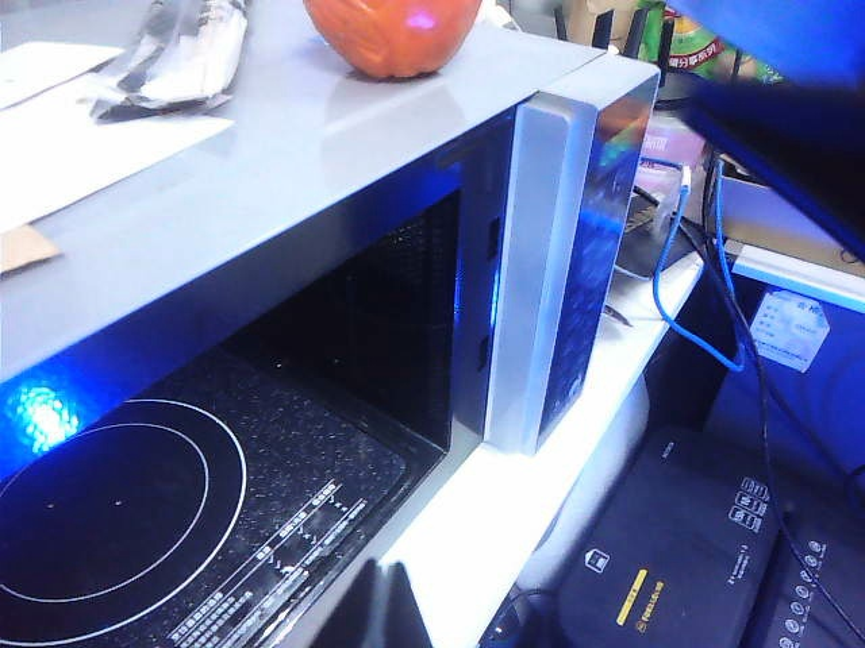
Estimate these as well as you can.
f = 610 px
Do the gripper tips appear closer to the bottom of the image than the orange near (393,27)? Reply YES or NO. YES.
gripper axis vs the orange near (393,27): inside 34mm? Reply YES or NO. NO.
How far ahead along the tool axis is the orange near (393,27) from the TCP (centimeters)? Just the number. 20.1
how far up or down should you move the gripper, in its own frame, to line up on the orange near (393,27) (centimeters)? up: 6.5
